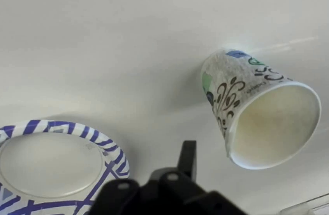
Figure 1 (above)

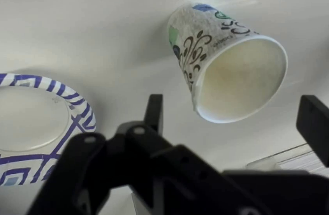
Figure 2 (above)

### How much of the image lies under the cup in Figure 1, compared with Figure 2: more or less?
less

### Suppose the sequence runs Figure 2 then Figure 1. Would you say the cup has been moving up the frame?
no

